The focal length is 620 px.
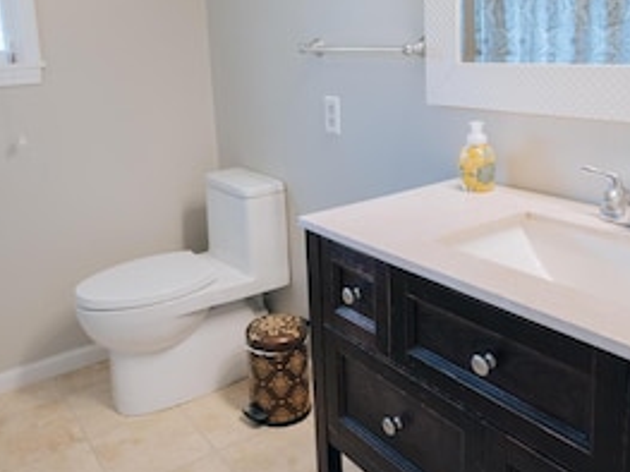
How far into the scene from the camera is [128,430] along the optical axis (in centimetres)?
217

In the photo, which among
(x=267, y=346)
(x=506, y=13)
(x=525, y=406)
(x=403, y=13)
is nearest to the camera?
(x=525, y=406)

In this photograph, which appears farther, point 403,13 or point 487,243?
point 403,13

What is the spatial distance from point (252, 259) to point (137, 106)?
786 mm

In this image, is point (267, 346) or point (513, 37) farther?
point (267, 346)

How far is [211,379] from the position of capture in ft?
7.66

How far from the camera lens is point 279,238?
7.55 feet

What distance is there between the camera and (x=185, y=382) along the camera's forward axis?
7.46ft

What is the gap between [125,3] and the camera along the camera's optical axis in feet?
7.51

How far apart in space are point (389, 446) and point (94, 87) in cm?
175

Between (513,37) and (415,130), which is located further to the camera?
(415,130)

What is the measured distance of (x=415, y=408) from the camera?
1.13m

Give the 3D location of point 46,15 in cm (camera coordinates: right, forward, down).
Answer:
(-97, 214, -80)

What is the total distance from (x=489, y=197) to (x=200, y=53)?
62.5 inches

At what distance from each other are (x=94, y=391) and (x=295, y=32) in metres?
1.52

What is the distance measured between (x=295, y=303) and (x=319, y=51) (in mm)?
960

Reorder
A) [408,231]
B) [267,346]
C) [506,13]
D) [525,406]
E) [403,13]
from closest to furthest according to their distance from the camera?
[525,406], [408,231], [506,13], [403,13], [267,346]

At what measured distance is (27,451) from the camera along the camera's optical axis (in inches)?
82.6

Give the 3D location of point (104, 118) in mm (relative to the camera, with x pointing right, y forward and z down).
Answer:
(-822, 2368, -467)

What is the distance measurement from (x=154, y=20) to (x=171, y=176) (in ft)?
2.09

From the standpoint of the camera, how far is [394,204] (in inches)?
52.4

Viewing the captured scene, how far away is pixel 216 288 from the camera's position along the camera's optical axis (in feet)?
7.09

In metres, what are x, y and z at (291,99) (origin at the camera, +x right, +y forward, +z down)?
(-0.08, 2.12, -0.48)
